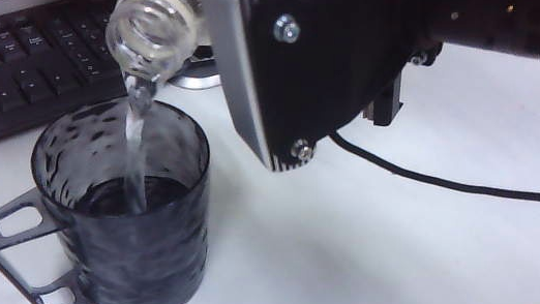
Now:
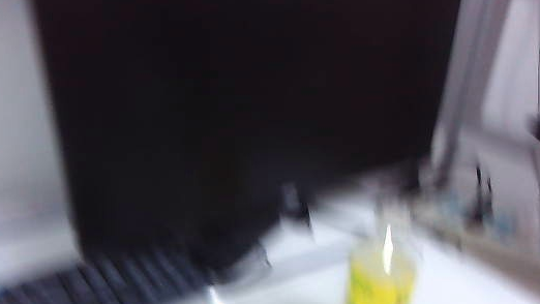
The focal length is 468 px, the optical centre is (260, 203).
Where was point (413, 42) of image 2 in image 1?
out of view
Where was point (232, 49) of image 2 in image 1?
out of view
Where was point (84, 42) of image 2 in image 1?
out of view
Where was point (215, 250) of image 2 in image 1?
hidden
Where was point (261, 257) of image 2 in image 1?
hidden
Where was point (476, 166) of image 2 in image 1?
out of view
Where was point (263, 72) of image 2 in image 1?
out of view
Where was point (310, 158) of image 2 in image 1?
out of view
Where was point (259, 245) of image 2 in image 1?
hidden
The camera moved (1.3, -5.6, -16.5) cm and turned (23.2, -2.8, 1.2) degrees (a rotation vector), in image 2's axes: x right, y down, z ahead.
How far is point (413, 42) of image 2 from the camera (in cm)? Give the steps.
In image 1: out of view, so can't triangulate
Depth by eye ≈ 59.9 cm
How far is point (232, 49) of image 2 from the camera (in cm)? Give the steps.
In image 1: out of view, so can't triangulate
Depth by eye ≈ 47.2 cm
